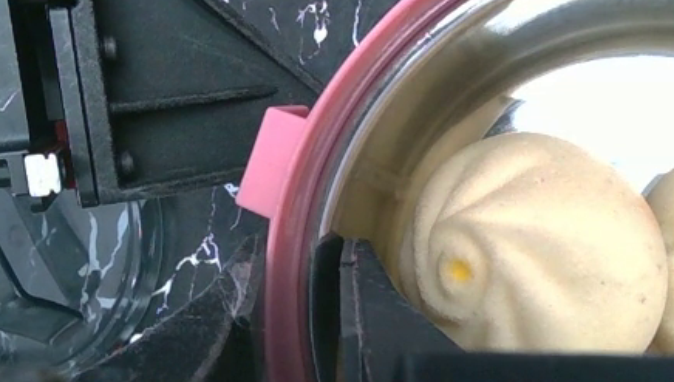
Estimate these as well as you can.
The camera depth at point (606, 56) is fourteen centimetres.
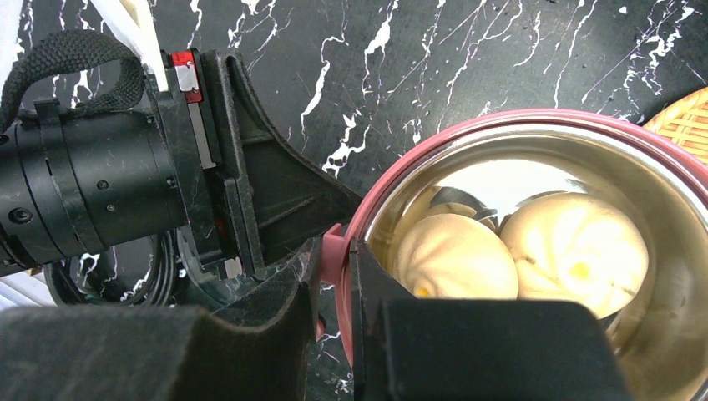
The camera depth at point (188, 266) is thirty-five centimetres.
